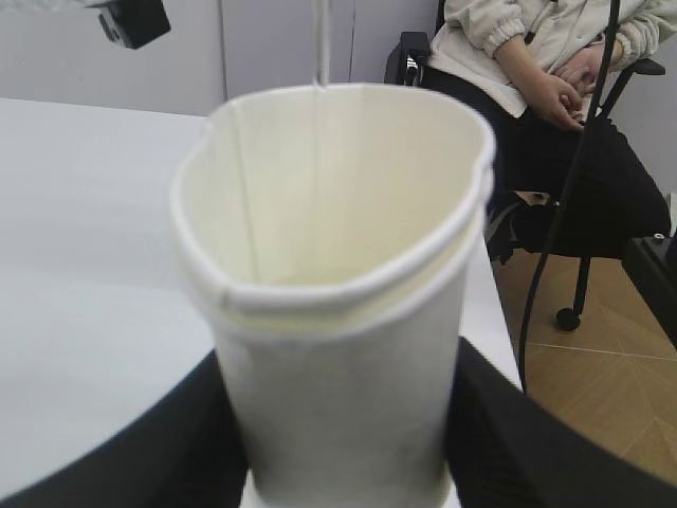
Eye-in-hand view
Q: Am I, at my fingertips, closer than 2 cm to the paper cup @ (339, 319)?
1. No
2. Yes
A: 1
